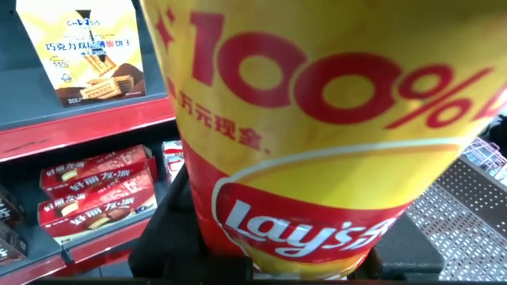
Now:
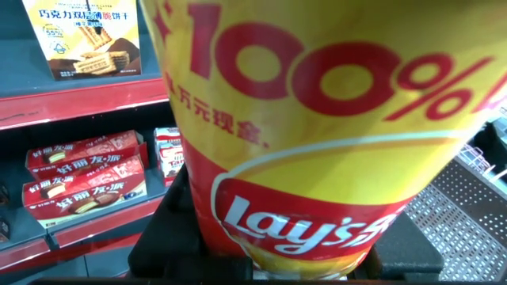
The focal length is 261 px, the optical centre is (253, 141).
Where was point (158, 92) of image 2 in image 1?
[164, 111]
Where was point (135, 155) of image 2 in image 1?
[145, 169]
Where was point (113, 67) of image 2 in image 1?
[118, 91]
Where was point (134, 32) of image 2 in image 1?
[137, 56]
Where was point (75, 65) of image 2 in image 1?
[82, 92]
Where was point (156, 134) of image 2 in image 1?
[164, 148]
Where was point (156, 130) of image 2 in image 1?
[164, 143]
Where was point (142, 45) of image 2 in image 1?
[145, 67]
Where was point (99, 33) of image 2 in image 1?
[103, 61]
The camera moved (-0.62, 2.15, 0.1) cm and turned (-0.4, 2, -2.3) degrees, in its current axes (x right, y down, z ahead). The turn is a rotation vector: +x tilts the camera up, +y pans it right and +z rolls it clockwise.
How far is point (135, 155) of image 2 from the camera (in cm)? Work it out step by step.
In image 1: (145, 169)
Lens distortion: small
With the camera's turn undone = (145, 169) rotated by (0.4, -2, 2.3) degrees = (133, 163)
Disparity in y = 163 − 155 = 8 px, too small to triangulate
Estimated depth ≈ 65.2 cm
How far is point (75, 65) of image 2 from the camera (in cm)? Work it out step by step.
In image 1: (82, 92)
Lens distortion: small
With the camera's turn undone = (82, 92) rotated by (0.4, -2, 2.3) degrees = (71, 82)
Disparity in y = 82 − 65 = 17 px
Pixels from centre = 82 − 141 = -59 px
Depth = (focal length × move down − pixels from centre × move ahead) ÷ disparity = (261 × 2.15 − (-59) × 0.1) ÷ 17 = (561.15 − (-5.9)) ÷ 17 = 567.05 ÷ 17 = 33.4 cm
